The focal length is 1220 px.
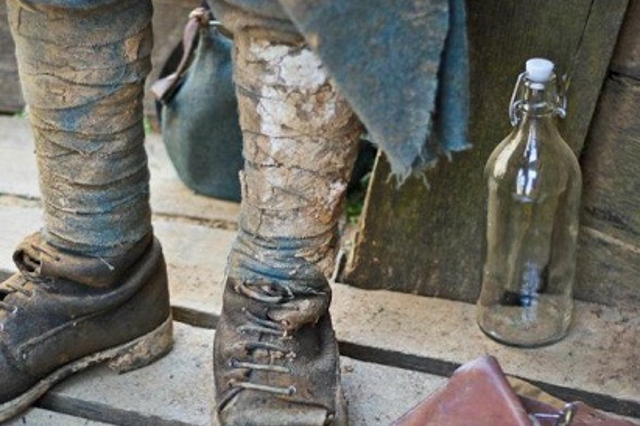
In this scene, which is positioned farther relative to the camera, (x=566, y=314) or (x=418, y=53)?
(x=566, y=314)

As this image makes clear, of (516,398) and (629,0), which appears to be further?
(629,0)

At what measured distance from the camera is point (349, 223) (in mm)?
2078

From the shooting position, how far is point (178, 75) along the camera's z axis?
2.06 metres

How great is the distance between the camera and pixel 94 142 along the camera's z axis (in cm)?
152

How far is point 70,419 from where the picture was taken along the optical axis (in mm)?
1608

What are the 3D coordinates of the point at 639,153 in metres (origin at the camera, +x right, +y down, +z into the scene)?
(0.46, -0.09, 1.77)

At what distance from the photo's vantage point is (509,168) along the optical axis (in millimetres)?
1789

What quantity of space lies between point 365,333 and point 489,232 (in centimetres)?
24

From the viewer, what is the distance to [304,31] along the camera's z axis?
1253 mm

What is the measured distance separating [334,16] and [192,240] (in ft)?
2.75

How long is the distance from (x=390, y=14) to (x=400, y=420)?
496mm

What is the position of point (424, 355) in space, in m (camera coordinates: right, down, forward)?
(0.15, 0.20, 1.75)

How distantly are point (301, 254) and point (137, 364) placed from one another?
0.32 metres

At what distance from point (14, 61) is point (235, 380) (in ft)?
3.55

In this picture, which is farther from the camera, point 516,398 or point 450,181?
point 450,181

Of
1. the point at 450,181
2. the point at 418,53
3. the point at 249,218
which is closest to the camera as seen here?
the point at 418,53

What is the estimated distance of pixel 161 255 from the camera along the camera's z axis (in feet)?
5.52

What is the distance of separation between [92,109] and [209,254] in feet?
1.70

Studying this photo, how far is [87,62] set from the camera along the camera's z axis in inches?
58.3

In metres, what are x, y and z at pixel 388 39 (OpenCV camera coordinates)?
(0.07, -0.18, 1.28)

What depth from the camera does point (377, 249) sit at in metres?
1.87

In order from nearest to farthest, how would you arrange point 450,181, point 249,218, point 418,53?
point 418,53 → point 249,218 → point 450,181
